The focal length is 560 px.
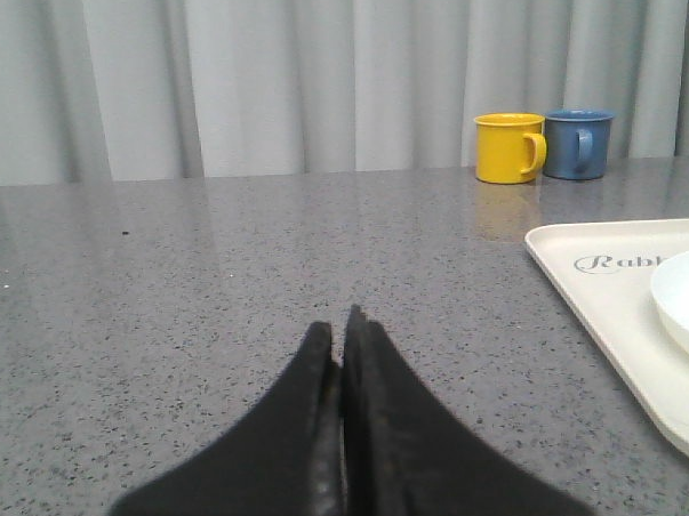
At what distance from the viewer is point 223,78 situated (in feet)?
2.213

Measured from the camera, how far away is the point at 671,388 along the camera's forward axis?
0.865 feet

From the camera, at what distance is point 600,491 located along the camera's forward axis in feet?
0.700

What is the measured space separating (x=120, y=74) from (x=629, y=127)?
24.90 inches

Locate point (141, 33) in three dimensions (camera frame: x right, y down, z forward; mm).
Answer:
(-240, -265, 658)

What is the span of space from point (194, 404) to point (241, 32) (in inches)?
20.00

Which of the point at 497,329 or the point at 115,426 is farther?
the point at 497,329

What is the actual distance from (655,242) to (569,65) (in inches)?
12.89

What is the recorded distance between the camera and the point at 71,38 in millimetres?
675

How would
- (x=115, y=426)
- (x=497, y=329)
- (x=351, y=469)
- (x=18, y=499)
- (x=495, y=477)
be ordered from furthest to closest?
(x=497, y=329) > (x=115, y=426) > (x=18, y=499) > (x=351, y=469) > (x=495, y=477)

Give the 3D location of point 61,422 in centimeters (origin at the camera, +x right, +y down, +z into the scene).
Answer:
(-13.4, 7.8, 27.1)

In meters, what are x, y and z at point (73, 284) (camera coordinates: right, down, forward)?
(-0.202, 0.020, 0.424)

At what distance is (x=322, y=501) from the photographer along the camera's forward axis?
0.207 ft

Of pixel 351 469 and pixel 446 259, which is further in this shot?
pixel 446 259

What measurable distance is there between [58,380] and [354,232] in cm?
26.8

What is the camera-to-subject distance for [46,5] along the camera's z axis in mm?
662

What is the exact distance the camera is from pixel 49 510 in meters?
0.221

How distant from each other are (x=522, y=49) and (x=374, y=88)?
183mm

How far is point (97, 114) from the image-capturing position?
70.7 cm

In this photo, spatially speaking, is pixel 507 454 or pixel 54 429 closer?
pixel 507 454

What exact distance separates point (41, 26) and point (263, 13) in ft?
0.878

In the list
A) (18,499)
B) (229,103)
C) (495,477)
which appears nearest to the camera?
(495,477)

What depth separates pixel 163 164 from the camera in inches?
28.38
